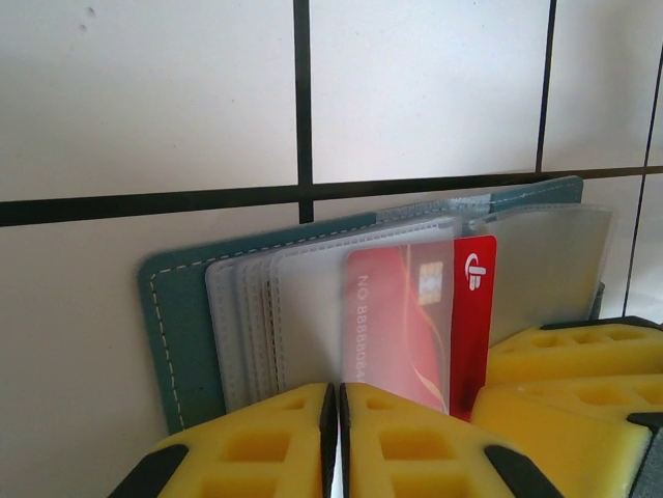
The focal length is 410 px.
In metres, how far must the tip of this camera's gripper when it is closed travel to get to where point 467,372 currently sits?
0.048

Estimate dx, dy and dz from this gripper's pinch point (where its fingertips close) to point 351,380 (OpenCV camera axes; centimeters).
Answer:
(0.4, -0.3, 0.6)

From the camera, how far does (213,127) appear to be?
0.266ft

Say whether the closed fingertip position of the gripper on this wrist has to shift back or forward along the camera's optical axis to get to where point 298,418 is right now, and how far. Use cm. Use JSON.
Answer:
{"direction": "back", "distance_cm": 2.2}

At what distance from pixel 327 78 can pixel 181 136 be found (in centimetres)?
3.6

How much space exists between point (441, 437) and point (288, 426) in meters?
0.026

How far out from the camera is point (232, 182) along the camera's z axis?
85 mm

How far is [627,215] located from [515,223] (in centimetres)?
10.5

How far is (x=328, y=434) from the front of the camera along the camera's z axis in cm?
8.1

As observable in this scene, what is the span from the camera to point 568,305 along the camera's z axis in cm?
16.2

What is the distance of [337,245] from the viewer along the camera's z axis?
3.67 inches

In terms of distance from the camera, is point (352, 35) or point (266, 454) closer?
point (266, 454)

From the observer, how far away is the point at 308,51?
9.0 cm

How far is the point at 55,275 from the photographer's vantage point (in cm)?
7.0

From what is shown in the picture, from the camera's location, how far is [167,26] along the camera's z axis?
73mm

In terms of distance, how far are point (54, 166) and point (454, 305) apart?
9.7 centimetres

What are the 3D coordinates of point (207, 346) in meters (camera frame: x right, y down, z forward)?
(-0.026, 0.020, 0.086)

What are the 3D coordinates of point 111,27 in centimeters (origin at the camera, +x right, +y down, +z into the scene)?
(-3.7, -3.8, 6.8)

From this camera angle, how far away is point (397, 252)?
0.101 metres

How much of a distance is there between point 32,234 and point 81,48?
3.2cm

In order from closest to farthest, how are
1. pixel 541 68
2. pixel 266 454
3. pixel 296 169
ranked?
1. pixel 266 454
2. pixel 296 169
3. pixel 541 68

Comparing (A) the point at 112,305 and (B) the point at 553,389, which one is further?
(B) the point at 553,389

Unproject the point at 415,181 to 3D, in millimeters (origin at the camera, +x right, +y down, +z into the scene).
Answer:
(24, -20, 115)

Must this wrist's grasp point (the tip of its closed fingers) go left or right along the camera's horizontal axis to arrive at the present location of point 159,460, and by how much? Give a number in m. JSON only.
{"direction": "left", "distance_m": 0.026}

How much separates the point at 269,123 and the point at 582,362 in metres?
0.117

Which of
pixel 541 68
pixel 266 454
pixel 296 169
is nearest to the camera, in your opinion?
pixel 266 454

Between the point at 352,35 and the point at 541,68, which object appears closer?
the point at 352,35
